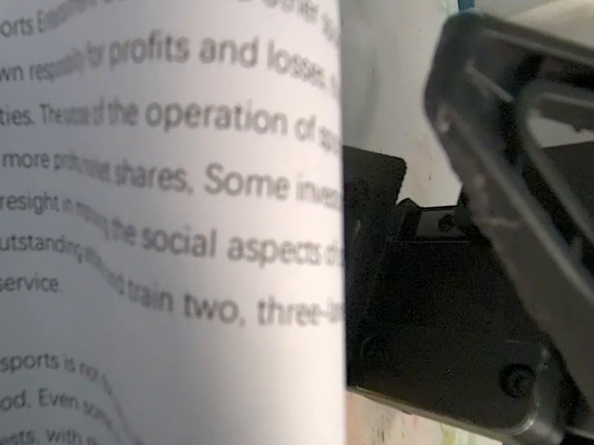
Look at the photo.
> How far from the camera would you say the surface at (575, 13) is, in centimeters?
It's roughly 13.9 centimeters from the lens.
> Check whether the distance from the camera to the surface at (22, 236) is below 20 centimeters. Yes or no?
Yes.
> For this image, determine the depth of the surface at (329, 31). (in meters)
It's about 0.066 meters away.
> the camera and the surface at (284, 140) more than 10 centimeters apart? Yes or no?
No.
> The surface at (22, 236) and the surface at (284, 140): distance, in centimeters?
roughly 5.2 centimeters
